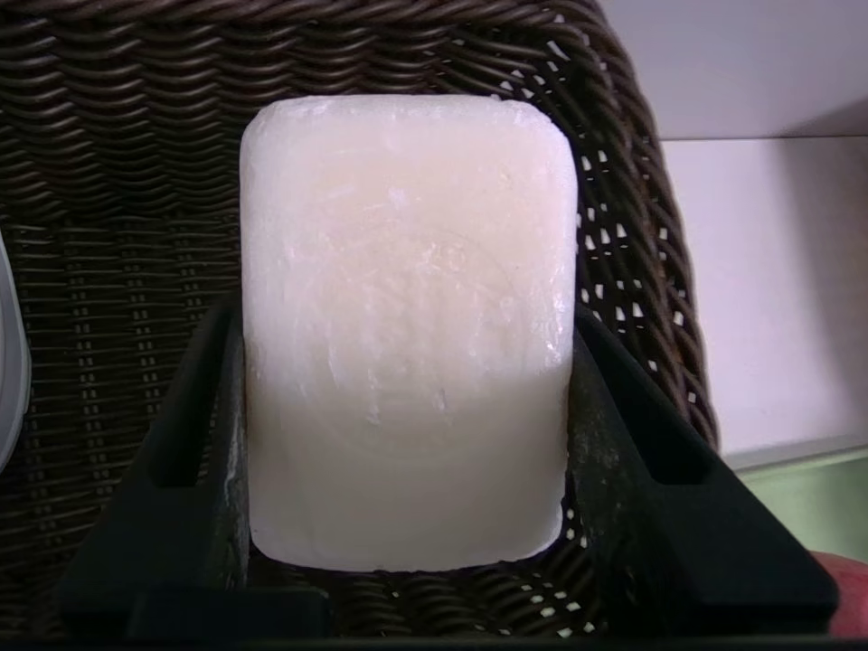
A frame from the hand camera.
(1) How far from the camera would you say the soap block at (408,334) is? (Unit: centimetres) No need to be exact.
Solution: 11
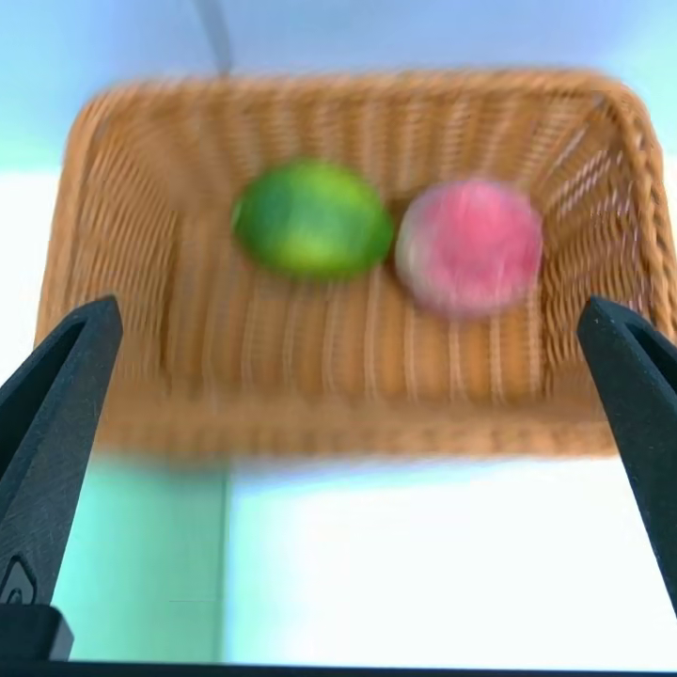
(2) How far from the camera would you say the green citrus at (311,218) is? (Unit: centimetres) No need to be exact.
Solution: 31
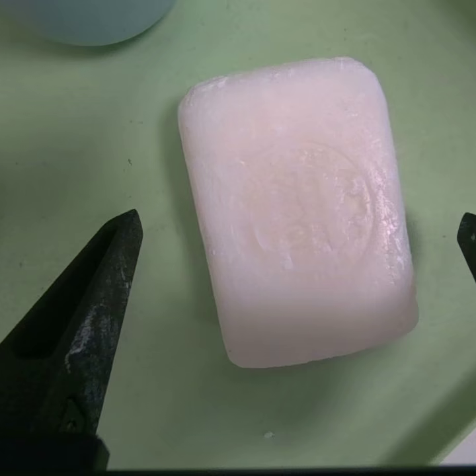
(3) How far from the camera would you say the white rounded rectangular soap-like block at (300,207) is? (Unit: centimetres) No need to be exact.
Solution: 12
